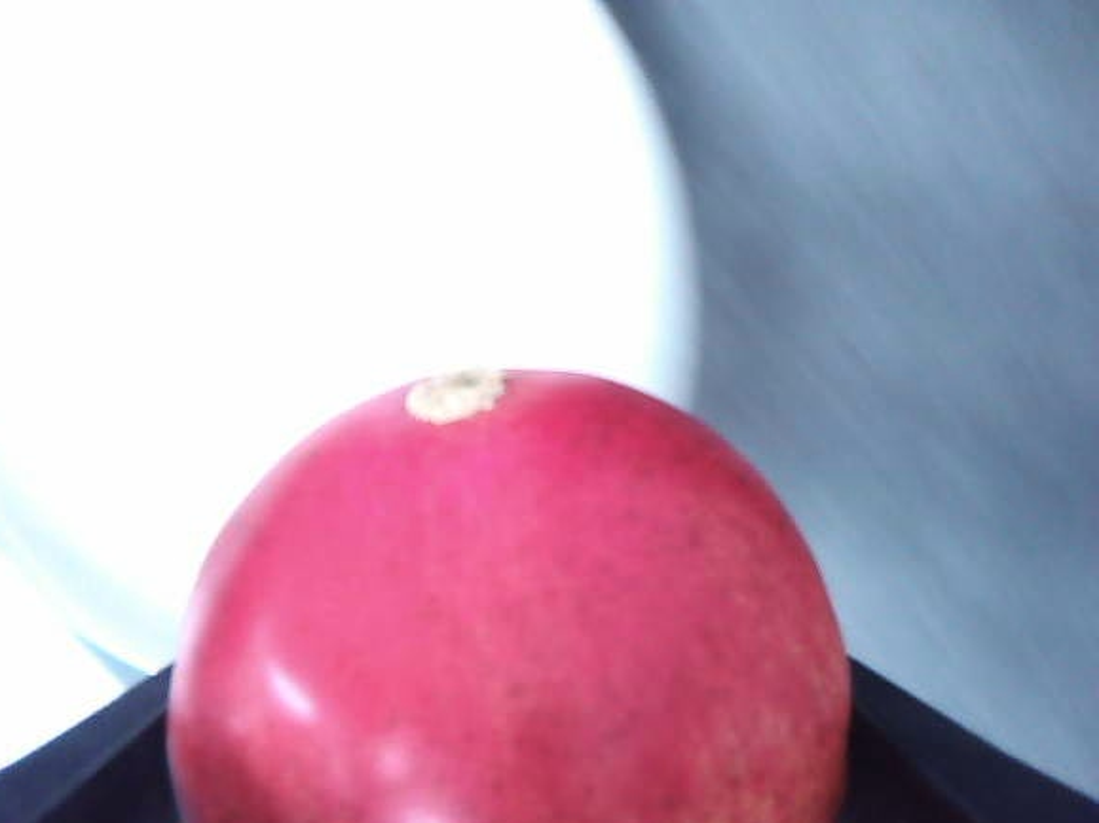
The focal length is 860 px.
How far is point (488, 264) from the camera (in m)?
0.199
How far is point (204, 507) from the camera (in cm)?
23.2
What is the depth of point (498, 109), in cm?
18.8
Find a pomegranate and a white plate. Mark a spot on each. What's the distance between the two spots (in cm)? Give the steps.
Pomegranate: pixel (511, 647), depth: about 7.6 cm
White plate: pixel (266, 266), depth: about 21.7 cm
Gap in the image plane: about 8.9 cm
Depth gap = 21.7 - 7.6 = 14.1 cm
Total distance = sqrt(gap in the image plane^2 + depth gap^2) = sqrt(8.9^2 + 14.1^2) = 16.7 cm
